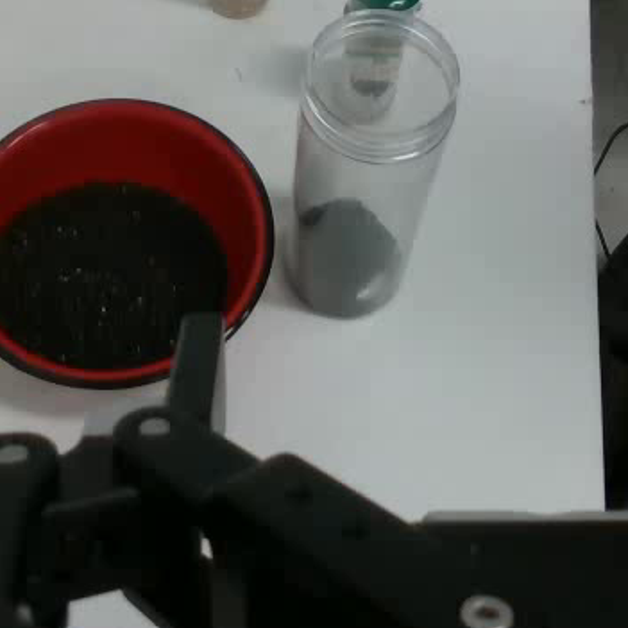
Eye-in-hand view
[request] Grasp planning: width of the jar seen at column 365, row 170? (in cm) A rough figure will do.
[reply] Approximately 6 centimeters
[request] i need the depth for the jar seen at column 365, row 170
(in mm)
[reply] Approximately 435 millimeters
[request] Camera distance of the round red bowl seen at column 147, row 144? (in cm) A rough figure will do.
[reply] Approximately 56 centimeters
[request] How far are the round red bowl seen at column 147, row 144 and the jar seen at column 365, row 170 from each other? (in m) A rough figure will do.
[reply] Approximately 0.17 meters
